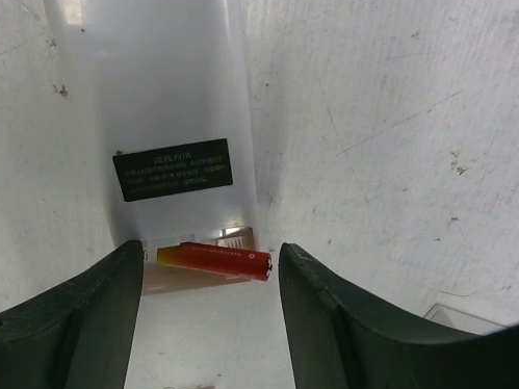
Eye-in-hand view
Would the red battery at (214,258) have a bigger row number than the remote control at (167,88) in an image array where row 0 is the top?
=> yes
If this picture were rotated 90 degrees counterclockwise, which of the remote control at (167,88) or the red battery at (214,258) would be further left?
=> the remote control
